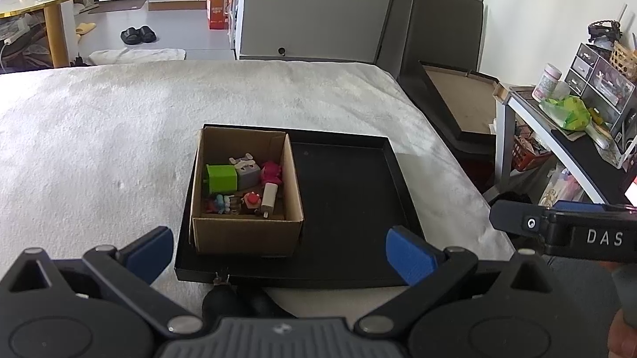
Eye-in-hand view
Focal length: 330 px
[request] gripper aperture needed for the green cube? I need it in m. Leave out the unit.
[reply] 0.050
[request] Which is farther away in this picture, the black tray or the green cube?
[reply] black tray
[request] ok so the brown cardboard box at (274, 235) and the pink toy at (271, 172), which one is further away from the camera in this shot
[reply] pink toy
